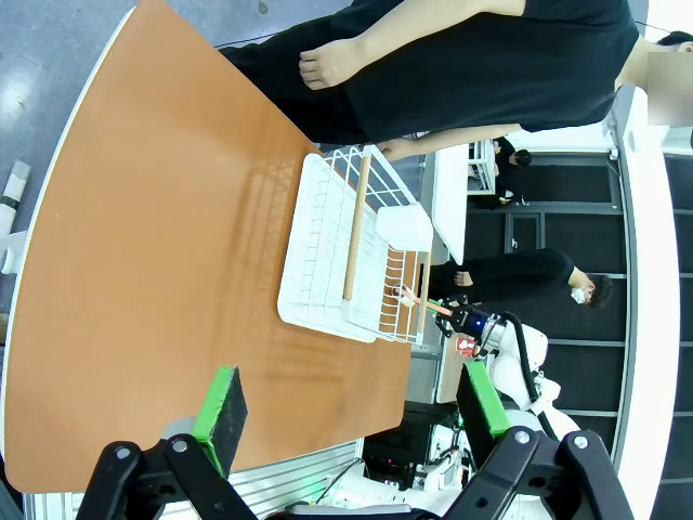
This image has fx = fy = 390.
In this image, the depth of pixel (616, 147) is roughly 3391 millimeters.
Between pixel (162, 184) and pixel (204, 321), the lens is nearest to pixel (162, 184).
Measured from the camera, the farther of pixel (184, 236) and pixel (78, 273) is pixel (184, 236).
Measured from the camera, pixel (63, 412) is 304 millimeters away.
